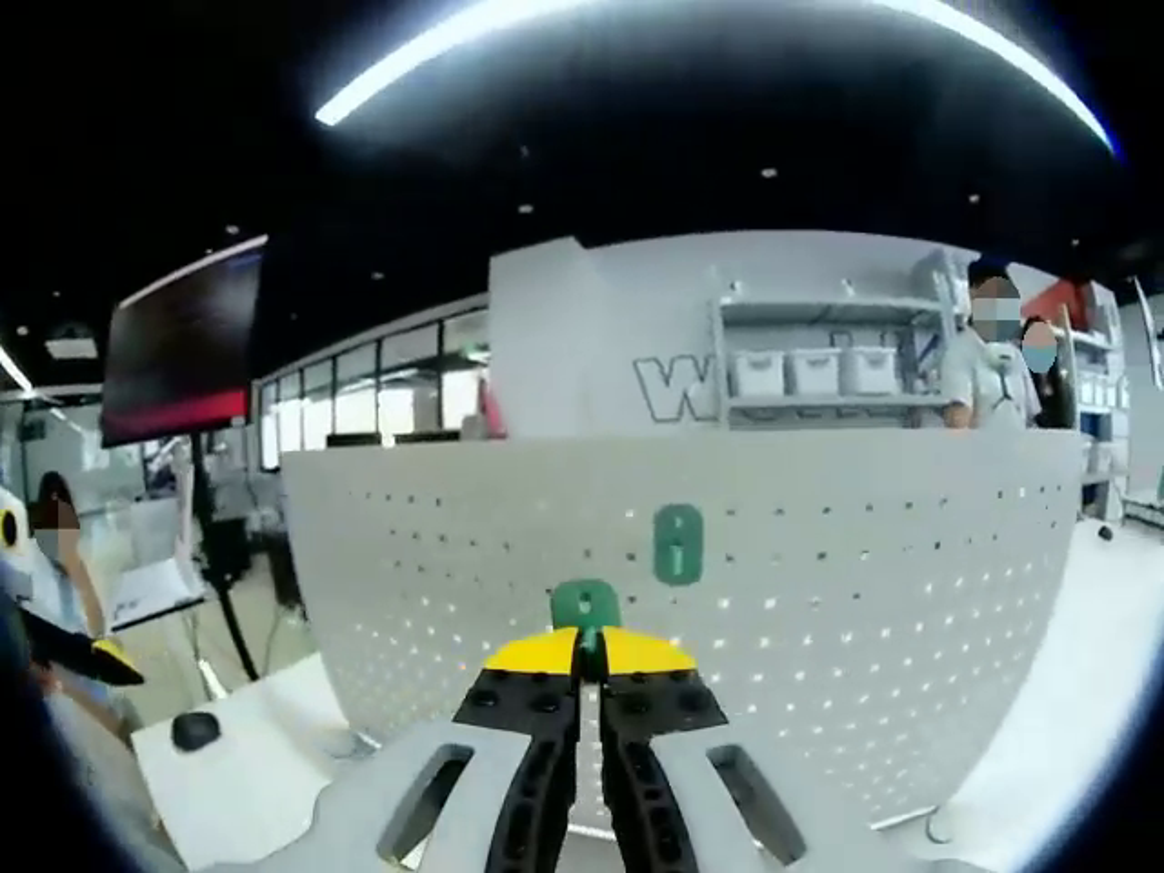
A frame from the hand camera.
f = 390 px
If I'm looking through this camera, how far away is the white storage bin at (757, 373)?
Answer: 1887 mm
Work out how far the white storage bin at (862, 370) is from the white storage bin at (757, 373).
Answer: 607 mm
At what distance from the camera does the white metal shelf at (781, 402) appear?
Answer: 1876 mm
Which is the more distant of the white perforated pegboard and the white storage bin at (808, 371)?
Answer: The white storage bin
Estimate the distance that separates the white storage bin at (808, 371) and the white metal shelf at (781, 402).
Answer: 233 mm
